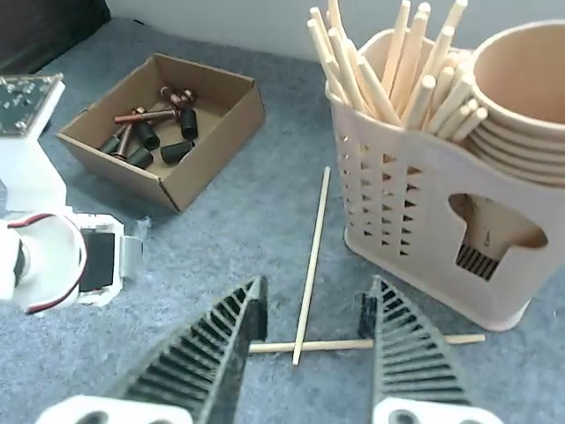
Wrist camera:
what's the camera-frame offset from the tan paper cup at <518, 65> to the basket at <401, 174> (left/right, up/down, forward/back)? Left: 1.9 in; down: 1.9 in; forward: 1.2 in
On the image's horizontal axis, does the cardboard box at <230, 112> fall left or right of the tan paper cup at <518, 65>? Left
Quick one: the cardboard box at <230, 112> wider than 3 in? Yes
